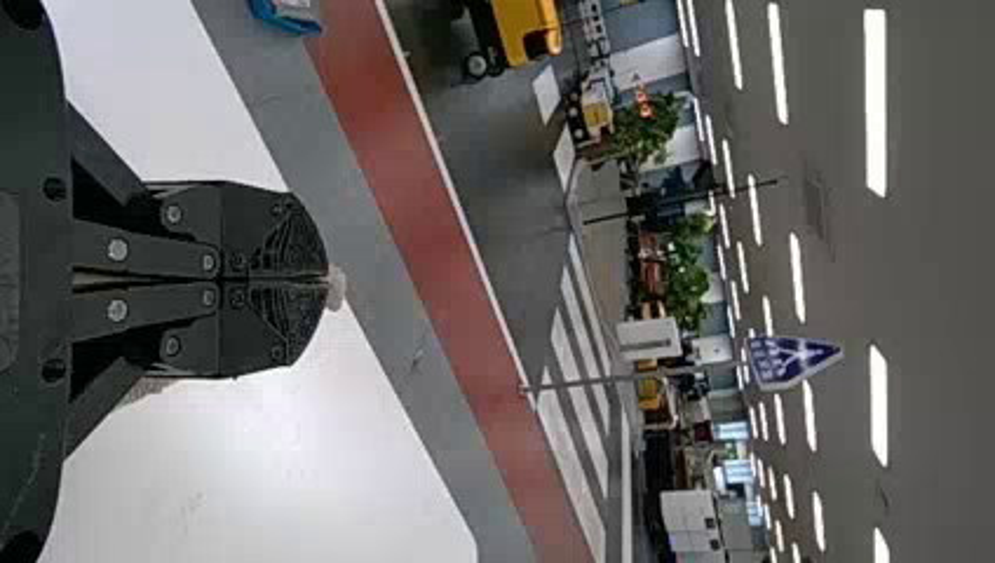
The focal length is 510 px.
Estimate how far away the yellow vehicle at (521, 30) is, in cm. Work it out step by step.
True size ≈ 62.2 cm
Endpoints: (479, 38), (560, 24)
Size in the image = sqrt((560 - 479)^2 + (38 - 24)^2) = 82 px
Depth = focal length * true size / size in the image = 510 * 62.2 / 82 = 386.9 cm
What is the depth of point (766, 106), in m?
6.43
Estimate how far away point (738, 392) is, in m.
10.60
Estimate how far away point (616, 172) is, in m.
10.31
